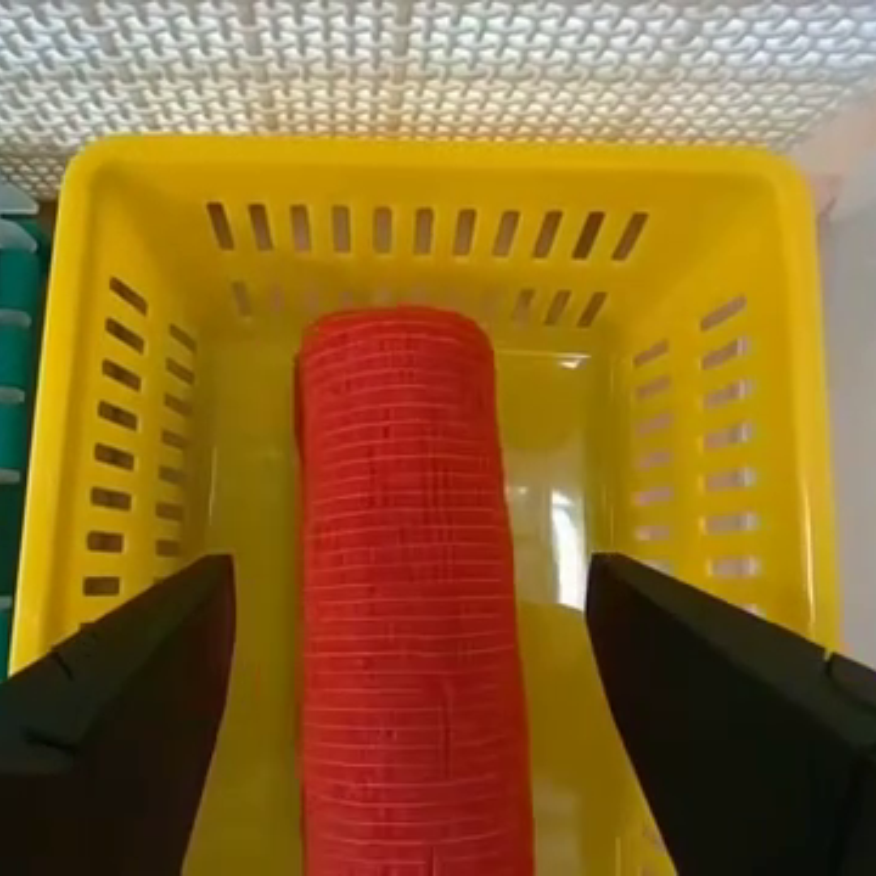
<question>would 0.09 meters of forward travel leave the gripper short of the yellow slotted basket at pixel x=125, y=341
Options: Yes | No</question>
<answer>No</answer>
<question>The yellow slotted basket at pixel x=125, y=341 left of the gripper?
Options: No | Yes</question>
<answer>Yes</answer>
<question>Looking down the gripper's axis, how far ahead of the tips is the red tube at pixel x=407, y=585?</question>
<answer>0.014 meters</answer>
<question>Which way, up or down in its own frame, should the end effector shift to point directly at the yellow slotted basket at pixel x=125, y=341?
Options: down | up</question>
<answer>up</answer>
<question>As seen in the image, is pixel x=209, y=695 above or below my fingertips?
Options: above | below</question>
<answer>below</answer>
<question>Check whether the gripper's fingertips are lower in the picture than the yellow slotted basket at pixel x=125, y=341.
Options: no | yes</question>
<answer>yes</answer>
